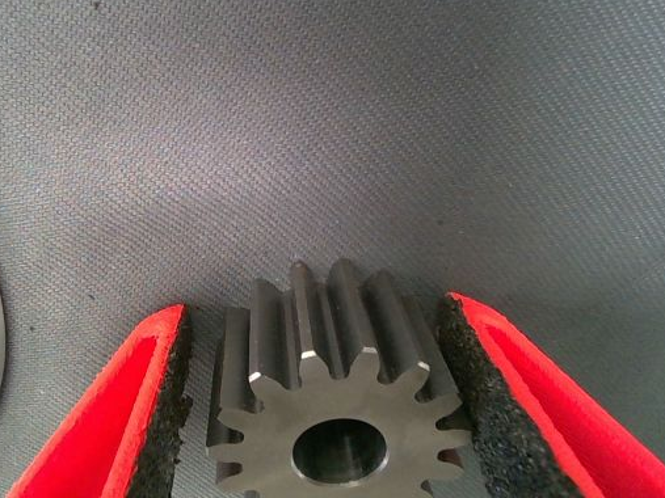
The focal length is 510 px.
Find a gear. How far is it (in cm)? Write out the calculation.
Location: (333, 385)
Opposite edges: (214, 378), (451, 378)
Span in the image = 451 - 214 = 237 px
True span ≈ 3.6 cm
Depth = focal length * true span / span in the image = 510 * 3.6 / 237 = 7.7 cm
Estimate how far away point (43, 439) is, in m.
0.110
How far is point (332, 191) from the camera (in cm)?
8.9
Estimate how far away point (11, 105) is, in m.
0.082
